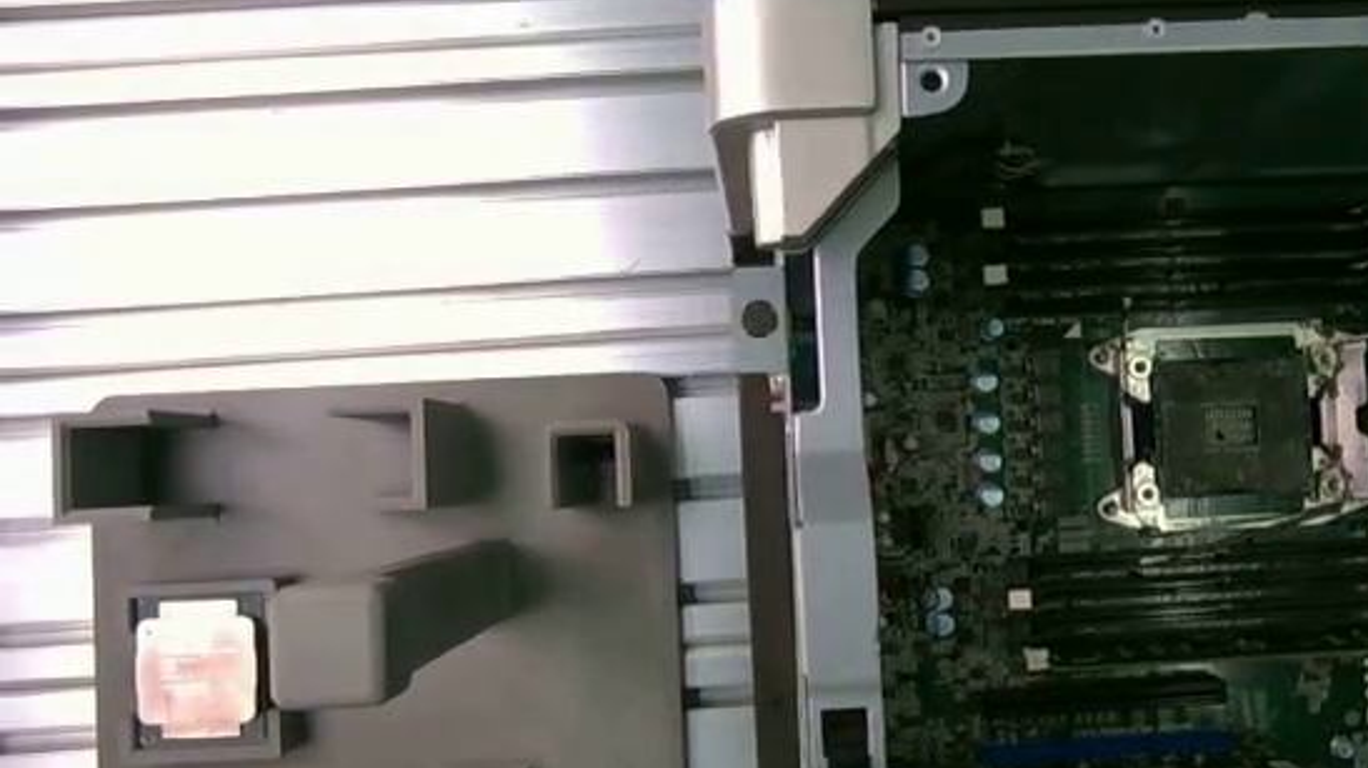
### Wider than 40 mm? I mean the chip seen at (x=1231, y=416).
yep

